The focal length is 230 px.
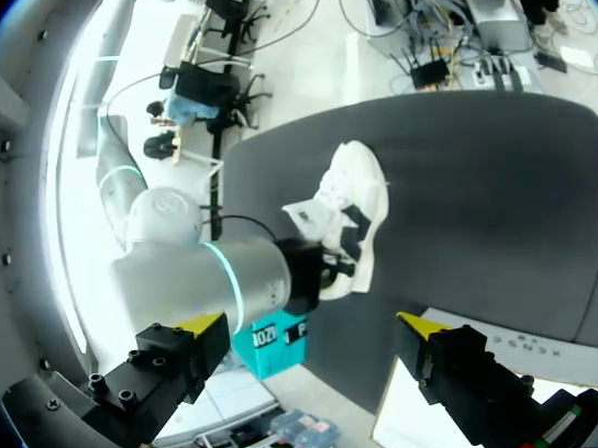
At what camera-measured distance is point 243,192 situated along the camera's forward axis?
0.835m

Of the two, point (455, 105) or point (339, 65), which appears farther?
point (339, 65)

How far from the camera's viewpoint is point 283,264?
0.246 m

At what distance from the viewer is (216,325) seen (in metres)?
0.099

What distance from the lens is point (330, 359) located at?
1.722ft

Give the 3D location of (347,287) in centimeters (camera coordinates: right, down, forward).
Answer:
(8.3, 10.8, 38.0)

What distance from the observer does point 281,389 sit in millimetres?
2296

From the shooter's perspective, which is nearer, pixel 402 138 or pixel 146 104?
pixel 402 138

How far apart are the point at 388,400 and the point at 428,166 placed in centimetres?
38.8

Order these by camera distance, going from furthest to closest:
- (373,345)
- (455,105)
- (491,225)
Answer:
(373,345)
(455,105)
(491,225)

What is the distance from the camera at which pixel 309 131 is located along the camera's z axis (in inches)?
20.97

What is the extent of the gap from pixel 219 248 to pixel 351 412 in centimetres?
207.3

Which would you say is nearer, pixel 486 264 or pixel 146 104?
pixel 486 264

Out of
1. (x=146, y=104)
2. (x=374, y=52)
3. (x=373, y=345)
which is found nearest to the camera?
(x=373, y=345)

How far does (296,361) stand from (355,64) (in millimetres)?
1635

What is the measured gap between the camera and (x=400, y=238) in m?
0.368

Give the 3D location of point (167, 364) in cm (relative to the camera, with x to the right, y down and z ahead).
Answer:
(-4.8, 5.0, 6.3)

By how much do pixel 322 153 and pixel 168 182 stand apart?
9.616 ft

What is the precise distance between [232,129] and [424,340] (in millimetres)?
3127

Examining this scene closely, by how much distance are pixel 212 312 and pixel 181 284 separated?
3.4 cm

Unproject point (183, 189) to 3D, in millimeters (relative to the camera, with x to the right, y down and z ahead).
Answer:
(-1604, -481, 2904)

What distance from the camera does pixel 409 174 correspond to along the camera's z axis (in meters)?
0.346

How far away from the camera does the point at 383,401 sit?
28.6 centimetres
